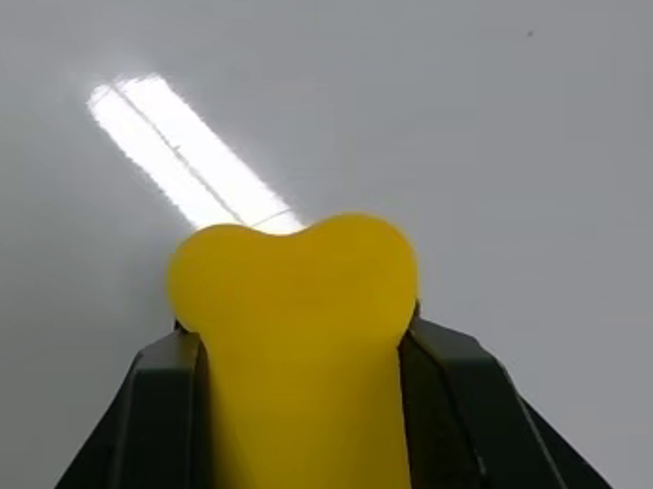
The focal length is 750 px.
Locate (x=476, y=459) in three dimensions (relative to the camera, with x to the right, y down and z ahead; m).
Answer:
(0.013, 0.020, 0.069)

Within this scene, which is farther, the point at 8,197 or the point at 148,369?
the point at 8,197

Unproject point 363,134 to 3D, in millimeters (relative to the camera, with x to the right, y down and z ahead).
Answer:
(6, -19, 135)

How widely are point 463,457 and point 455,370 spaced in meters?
0.011

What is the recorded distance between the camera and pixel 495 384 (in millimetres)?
79

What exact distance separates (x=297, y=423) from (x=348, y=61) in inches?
2.95

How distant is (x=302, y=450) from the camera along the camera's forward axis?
88 millimetres

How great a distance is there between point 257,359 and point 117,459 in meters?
0.028

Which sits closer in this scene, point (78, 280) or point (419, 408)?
point (419, 408)

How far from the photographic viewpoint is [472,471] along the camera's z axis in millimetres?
69

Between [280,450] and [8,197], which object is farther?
[8,197]

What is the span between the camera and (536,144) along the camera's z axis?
0.448ft

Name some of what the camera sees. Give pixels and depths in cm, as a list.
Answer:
- eraser (304, 399): 9.0 cm

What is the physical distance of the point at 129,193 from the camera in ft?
0.419

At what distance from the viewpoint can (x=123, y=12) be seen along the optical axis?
0.139 m

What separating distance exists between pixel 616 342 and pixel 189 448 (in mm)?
82

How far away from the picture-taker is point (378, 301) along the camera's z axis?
9.6cm

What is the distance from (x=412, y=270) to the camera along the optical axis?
0.321 feet
